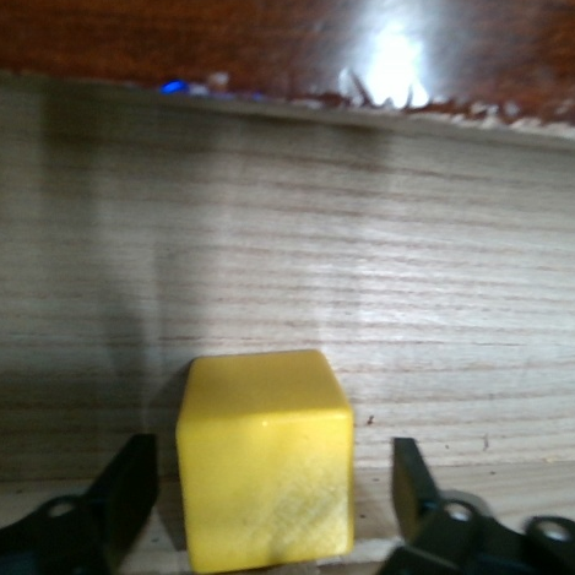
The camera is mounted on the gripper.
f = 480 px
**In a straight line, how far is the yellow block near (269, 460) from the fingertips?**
33 millimetres

